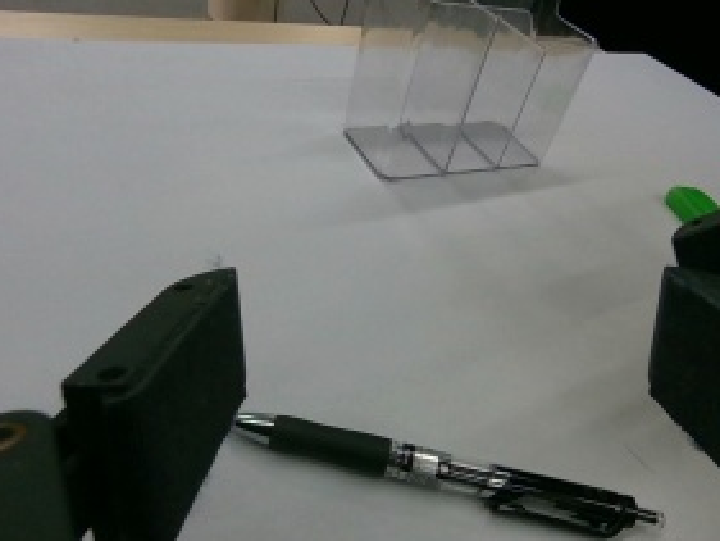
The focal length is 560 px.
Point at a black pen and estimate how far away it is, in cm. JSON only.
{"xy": [603, 511], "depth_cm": 18.4}
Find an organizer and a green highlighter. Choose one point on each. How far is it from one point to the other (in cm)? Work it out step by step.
Organizer: at (475, 57), depth ≈ 28.5 cm
Green highlighter: at (690, 201), depth ≈ 36.5 cm
Gap in the image plane ≈ 16.6 cm
Depth gap = 36.5 - 28.5 = 8.0 cm
Distance = √(gap in the image plane² + depth gap²) = √(16.6² + 8.0²) = 18.4 cm
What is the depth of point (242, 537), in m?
0.157
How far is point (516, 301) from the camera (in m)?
0.266
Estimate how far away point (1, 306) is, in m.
0.194
